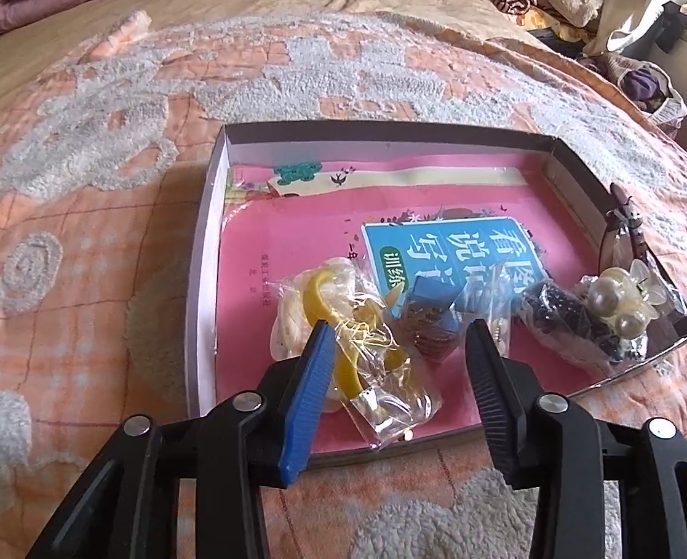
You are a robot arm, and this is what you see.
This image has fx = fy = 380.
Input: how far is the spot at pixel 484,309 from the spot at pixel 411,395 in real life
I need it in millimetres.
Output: 46 mm
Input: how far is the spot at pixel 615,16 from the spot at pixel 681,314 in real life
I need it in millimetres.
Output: 1679 mm
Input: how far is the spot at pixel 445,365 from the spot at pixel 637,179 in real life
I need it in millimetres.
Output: 382 mm
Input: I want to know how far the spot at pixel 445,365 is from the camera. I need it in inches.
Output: 7.5 in
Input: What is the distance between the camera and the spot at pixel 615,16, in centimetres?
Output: 100.9 cm
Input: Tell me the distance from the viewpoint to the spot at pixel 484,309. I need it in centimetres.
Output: 14.3 cm
